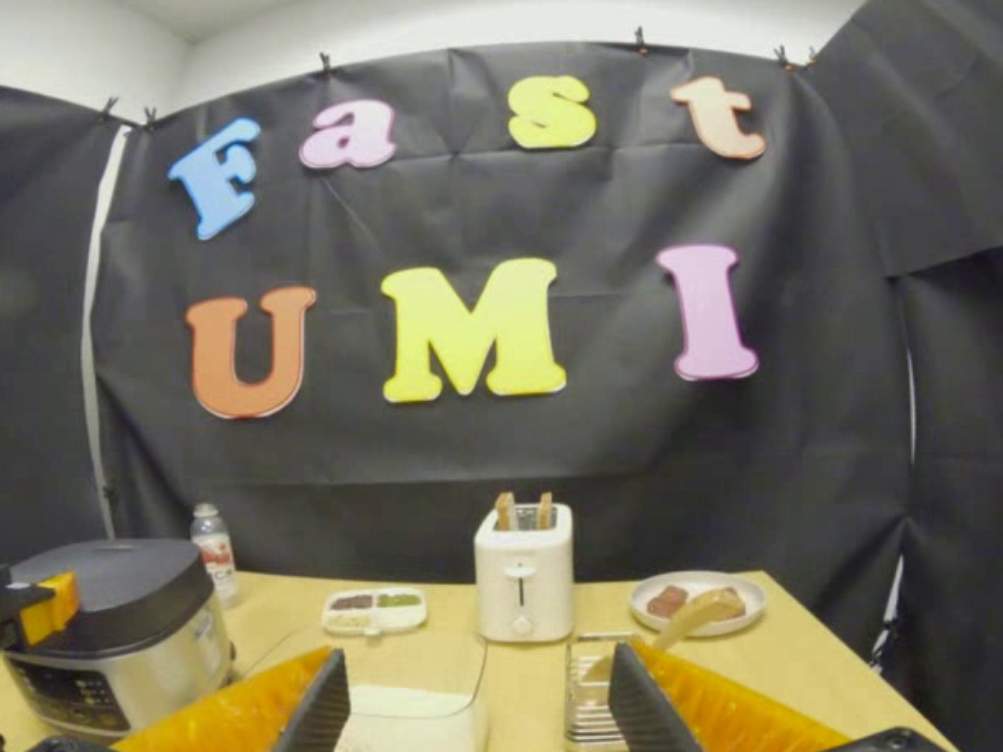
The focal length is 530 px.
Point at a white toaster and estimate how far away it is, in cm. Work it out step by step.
Location: (521, 595)
Endpoints: (475, 569), (573, 569)
Apparent size = 573 - 475 = 98 px
True size ≈ 12.8 cm
Depth = focal length * true size / apparent size = 530 * 12.8 / 98 = 69.2 cm
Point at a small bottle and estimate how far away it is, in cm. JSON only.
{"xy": [215, 552], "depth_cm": 78.0}
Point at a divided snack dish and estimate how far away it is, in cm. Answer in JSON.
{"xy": [371, 609], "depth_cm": 77.4}
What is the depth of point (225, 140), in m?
1.043
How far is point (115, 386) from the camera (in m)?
1.079
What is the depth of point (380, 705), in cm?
46.3
